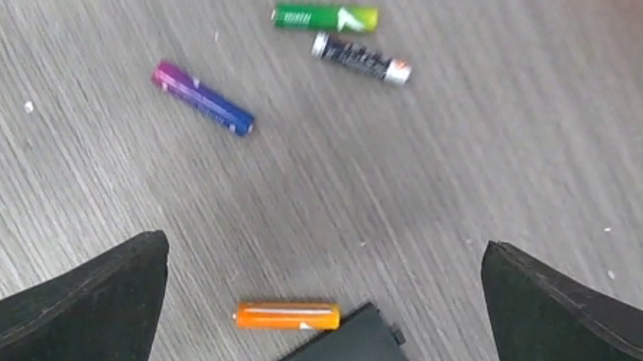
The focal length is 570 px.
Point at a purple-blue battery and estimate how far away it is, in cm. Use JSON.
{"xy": [168, 77], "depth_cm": 21.9}
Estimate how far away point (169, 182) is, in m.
0.228
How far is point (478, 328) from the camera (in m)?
0.253
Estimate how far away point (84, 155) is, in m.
0.223
